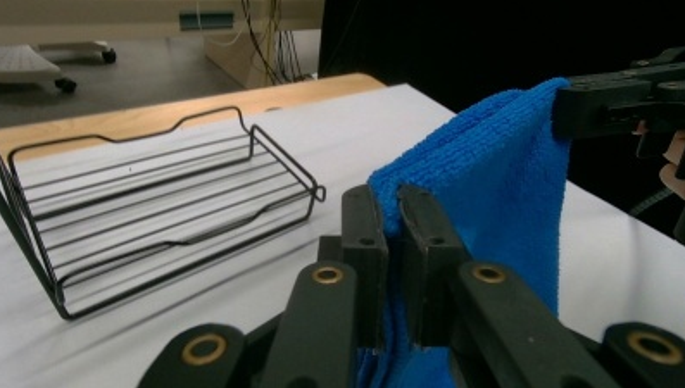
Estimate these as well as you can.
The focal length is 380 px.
Q: Tell me if pixel (680, 283) is beyond 8.4 inches from the camera.
A. Yes B. No
A: A. Yes
Q: am i right that pixel (206, 107) is further from camera than pixel (182, 68)
A. Yes B. No
A: B. No
Q: Checking: how far is pixel (630, 356) from my camera right now?
A. 9.1 inches B. 2.1 inches C. 4.3 inches D. 1.0 inches
A: B. 2.1 inches
Q: Where along the depth axis is pixel (299, 111), counting from the camera?
A. 73.0 inches B. 20.5 inches C. 47.8 inches D. 31.3 inches
A: B. 20.5 inches
Q: Pixel (359, 207) and pixel (182, 68): distance?
A. 129.8 inches B. 81.8 inches
A: B. 81.8 inches
Q: What's the range from the camera to pixel (359, 207)?
A. 3.7 inches B. 7.1 inches
A: A. 3.7 inches
Q: Work out how far pixel (64, 285) is from the camera's viewpoint.
A. 48.4 inches B. 22.3 inches C. 10.2 inches D. 105.2 inches
A: C. 10.2 inches
Q: Estimate the distance that separates pixel (299, 111) and pixel (680, 283).
A. 19.0 inches B. 34.8 inches
A: A. 19.0 inches
